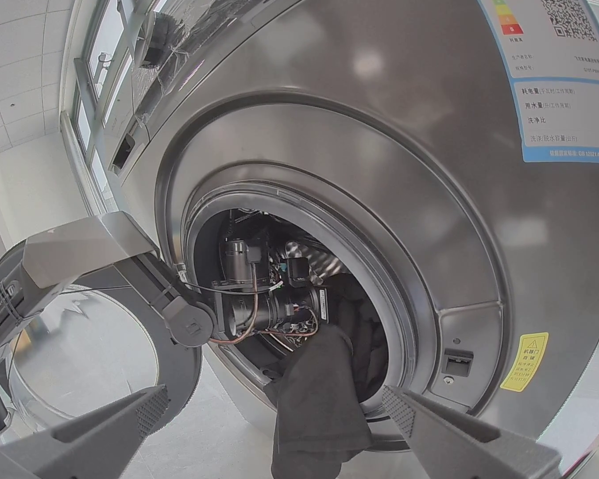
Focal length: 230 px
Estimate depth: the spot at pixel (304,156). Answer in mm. Looks like 153mm.
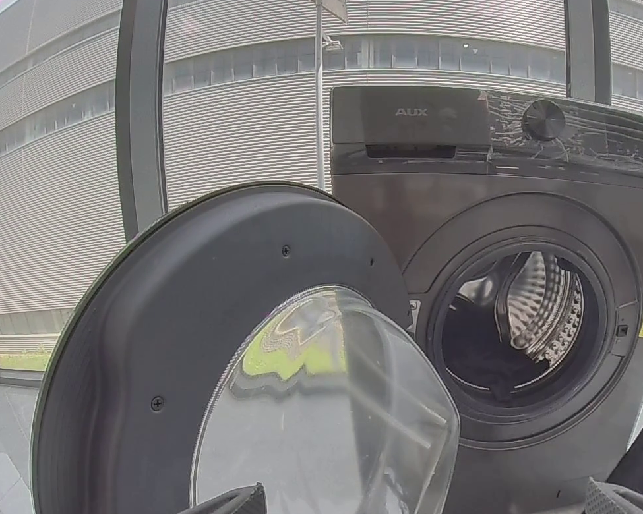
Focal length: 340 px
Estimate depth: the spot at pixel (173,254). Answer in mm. Looks like 188mm.
